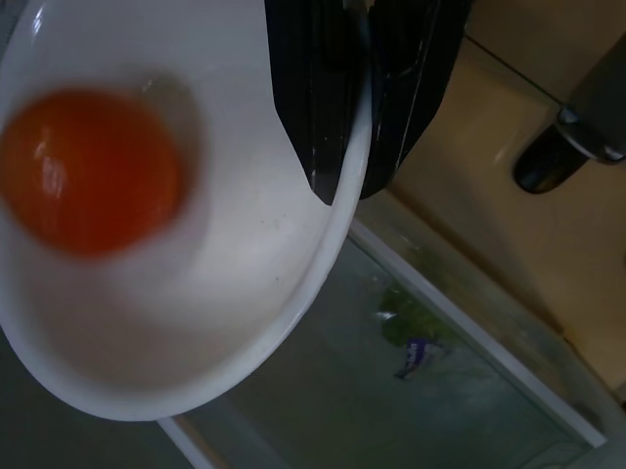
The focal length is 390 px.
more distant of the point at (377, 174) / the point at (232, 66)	The point at (232, 66).
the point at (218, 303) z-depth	0.129 meters.
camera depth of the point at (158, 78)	0.148 meters.
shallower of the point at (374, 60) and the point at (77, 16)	The point at (374, 60).
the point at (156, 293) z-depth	0.139 meters.
